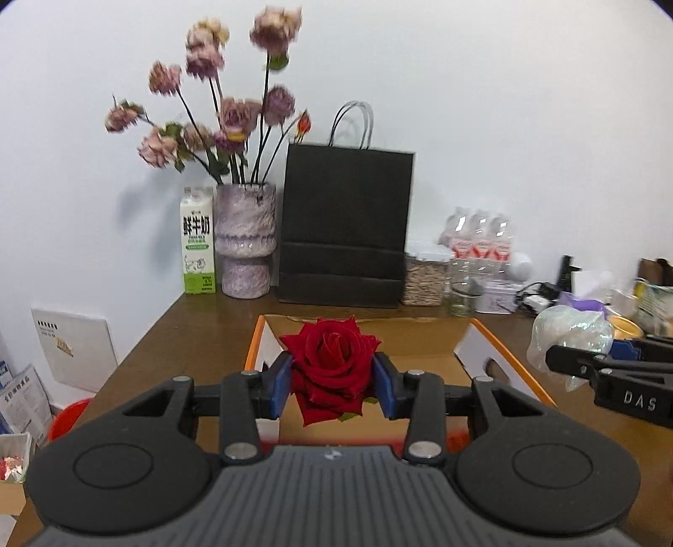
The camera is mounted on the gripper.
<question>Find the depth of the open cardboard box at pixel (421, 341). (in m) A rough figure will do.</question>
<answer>roughly 0.47 meters</answer>
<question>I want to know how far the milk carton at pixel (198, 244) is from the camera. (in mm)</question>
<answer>roughly 632 millimeters</answer>
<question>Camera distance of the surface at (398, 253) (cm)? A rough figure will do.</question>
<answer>roughly 64 centimeters</answer>
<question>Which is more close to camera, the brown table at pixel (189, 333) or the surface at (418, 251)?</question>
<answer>the brown table at pixel (189, 333)</answer>
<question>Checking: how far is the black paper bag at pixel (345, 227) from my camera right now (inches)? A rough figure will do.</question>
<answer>roughly 25 inches</answer>
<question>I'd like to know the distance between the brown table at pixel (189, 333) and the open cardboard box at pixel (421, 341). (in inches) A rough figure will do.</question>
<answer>roughly 15 inches</answer>
